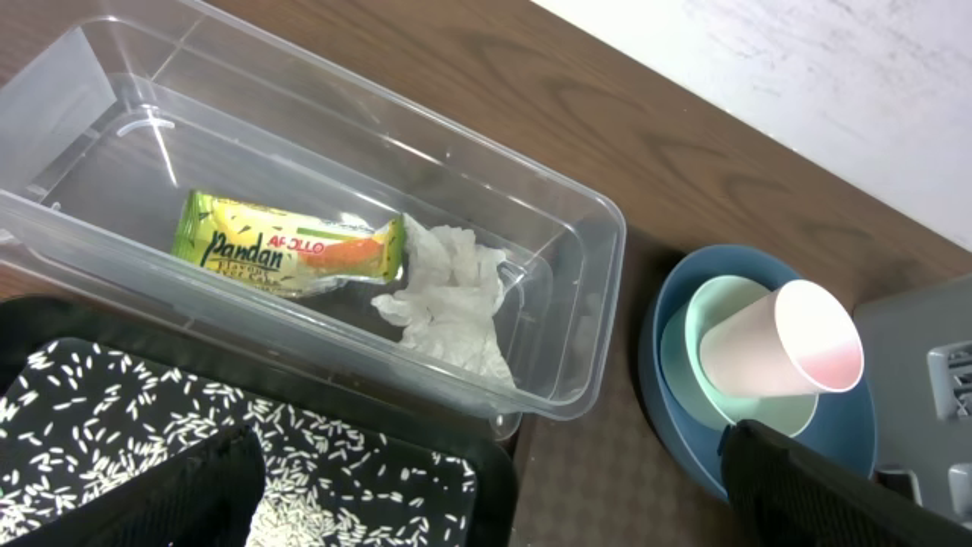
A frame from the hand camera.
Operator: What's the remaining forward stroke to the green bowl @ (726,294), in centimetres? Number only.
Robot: 25.5
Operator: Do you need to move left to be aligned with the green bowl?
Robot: No.
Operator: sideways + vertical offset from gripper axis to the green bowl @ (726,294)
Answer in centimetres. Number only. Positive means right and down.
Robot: (17.8, 10.4)
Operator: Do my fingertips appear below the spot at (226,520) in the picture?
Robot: No.
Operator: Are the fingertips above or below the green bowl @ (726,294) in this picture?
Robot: Below.
